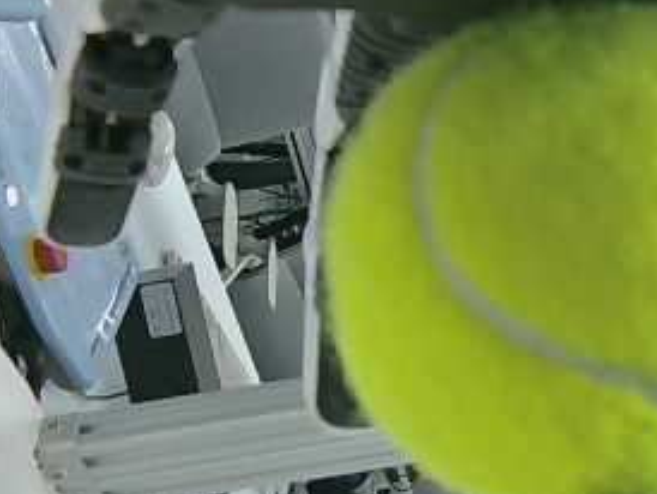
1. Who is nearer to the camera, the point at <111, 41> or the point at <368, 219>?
point at <368, 219>
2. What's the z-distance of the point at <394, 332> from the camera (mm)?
106
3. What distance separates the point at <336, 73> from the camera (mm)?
149
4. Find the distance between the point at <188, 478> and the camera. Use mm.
690
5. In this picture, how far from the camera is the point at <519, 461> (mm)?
103
